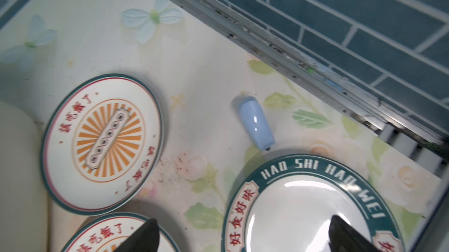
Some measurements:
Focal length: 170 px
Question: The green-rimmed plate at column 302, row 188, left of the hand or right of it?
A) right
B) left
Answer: A)

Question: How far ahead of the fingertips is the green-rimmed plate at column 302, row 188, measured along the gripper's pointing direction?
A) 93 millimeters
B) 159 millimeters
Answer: A)

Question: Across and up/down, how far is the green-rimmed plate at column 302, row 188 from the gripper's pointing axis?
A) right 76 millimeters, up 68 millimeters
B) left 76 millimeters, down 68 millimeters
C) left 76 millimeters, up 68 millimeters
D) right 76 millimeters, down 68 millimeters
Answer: D)

